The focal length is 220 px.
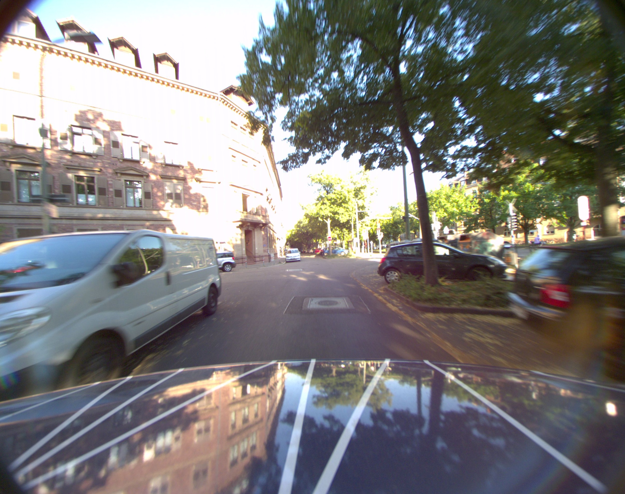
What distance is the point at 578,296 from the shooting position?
7.84ft

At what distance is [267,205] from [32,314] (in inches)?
1110

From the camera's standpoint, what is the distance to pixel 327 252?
119ft

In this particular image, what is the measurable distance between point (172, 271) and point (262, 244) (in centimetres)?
2252

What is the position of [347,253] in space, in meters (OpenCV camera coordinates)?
(4.40, 0.58, 28.94)

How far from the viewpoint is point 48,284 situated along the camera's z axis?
2223 mm

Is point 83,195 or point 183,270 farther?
point 83,195

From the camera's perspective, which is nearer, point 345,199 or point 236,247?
point 236,247

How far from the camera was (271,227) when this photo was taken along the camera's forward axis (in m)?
30.7

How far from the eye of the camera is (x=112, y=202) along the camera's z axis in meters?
17.3

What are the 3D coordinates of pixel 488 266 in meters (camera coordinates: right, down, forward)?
(5.26, 0.51, 6.63)

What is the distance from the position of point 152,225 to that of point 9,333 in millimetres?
20238

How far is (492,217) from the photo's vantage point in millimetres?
45976

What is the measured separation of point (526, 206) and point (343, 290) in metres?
44.0

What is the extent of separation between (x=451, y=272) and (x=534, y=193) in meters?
41.7

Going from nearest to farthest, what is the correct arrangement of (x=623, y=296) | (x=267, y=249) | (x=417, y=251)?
(x=623, y=296), (x=417, y=251), (x=267, y=249)

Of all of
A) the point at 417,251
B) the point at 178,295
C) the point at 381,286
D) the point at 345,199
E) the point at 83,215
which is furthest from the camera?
the point at 345,199

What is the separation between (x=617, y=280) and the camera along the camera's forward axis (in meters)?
2.31

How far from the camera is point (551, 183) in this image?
7140 millimetres

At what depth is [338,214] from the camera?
31.5 m

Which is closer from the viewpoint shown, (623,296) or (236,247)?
(623,296)

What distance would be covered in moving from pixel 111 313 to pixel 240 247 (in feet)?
69.0

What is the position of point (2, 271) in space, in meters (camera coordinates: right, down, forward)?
(-3.34, 0.23, 2.35)
